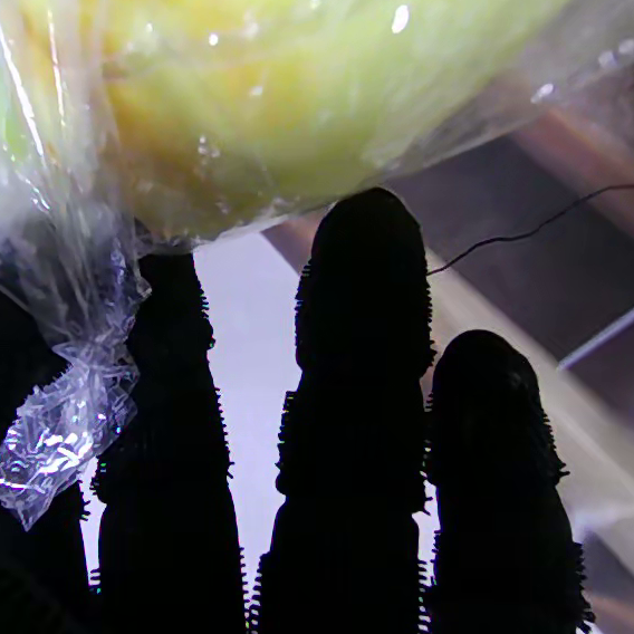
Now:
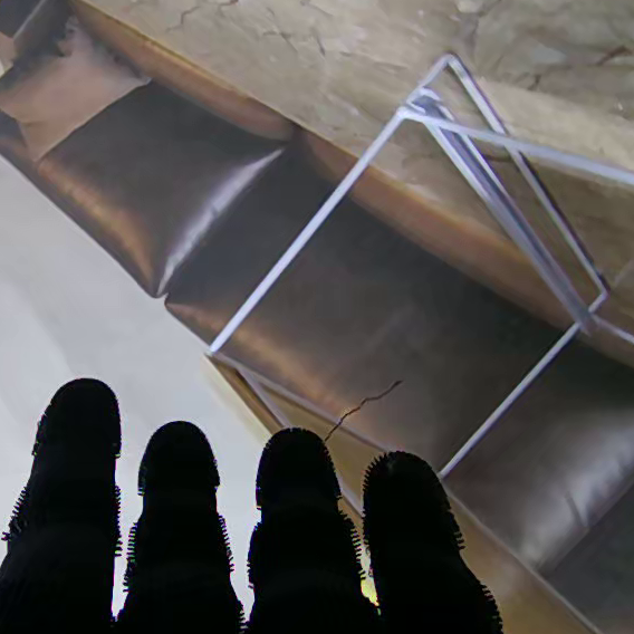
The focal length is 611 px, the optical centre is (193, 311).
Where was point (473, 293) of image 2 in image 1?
[576, 213]
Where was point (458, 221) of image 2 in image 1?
[573, 130]
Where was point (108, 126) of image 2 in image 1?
out of view
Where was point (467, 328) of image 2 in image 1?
[560, 252]
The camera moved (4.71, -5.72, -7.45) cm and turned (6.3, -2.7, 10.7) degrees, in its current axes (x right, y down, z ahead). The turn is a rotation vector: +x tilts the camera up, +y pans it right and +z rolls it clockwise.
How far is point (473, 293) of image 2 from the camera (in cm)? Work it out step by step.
Same point in image 1: (576, 213)
Lens distortion: small
Without the rotation = (576, 213) rotated by (-6.3, 2.7, -10.7) degrees = (591, 206)
Parallax in x = 591 - 473 = 118 px
Pixels from centre = 591 - 193 = 398 px
Depth = (focal length * move right - pixels from centre * move ahead) / parallax = (611 * 4.71 - 398 * (-7.45)) / 118 = (2877.81 - (-2965.1)) / 118 = 5842.91 / 118 = 49.5 cm
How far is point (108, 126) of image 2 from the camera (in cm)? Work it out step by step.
Same point in image 1: out of view, so can't triangulate
Depth by eye ≈ 72.0 cm
